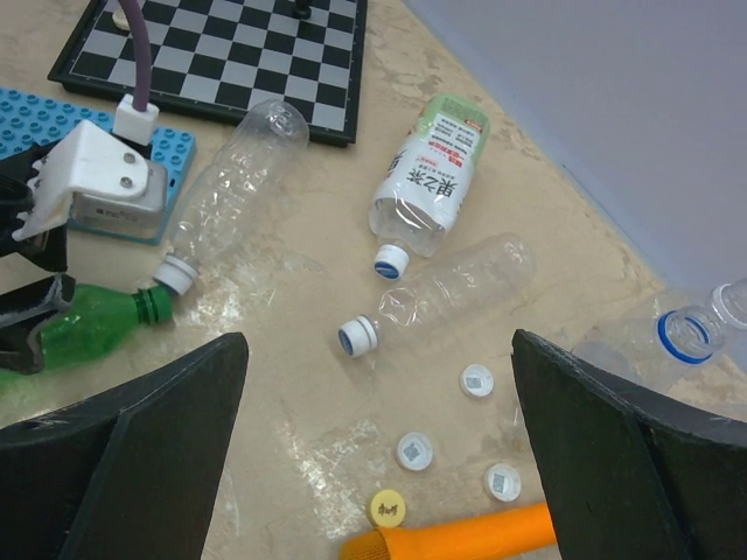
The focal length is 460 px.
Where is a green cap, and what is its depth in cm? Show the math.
Position in the image: (154, 300)
Opposite edges: (151, 288), (158, 323)
Apparent span = √((158 − 151)² + (323 − 288)²) = 36 px
Actual span ≈ 2.9 cm
Distance from the camera = focal length × actual span / apparent span = 460 × 2.9 / 36 = 37.1 cm
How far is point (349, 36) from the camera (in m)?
0.60
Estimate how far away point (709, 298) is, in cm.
30.7
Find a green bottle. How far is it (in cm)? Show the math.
Position in the image: (102, 317)
Opposite edges: (100, 287), (111, 351)
Apparent span = √((111 − 100)² + (351 − 287)²) = 65 px
Actual span ≈ 5.1 cm
Distance from the camera = focal length × actual span / apparent span = 460 × 5.1 / 65 = 36.1 cm
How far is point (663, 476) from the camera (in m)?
0.07
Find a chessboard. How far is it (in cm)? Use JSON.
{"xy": [227, 55], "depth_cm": 52.8}
